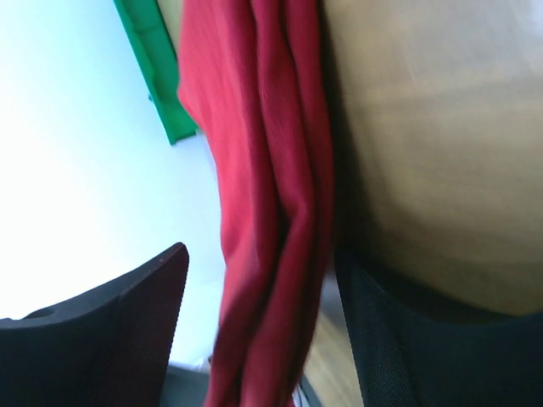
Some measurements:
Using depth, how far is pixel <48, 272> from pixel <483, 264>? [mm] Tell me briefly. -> The distance from pixel <48, 272> to pixel <483, 264> is 943 mm.
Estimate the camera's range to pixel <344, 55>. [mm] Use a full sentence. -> Seen from the camera, pixel <344, 55> lies at a depth of 91 mm.
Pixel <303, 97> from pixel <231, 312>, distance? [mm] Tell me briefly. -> The distance separating pixel <303, 97> and pixel <231, 312> is roughly 75 mm.
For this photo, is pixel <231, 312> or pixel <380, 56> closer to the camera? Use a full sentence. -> When pixel <231, 312> and pixel <380, 56> are compared by distance to the camera, the closer is pixel <380, 56>.
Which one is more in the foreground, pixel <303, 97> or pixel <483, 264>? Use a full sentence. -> Looking at pixel <303, 97> and pixel <483, 264>, the camera sits closer to pixel <483, 264>.
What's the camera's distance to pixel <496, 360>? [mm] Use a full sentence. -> The estimated depth of pixel <496, 360> from the camera is 48 mm.
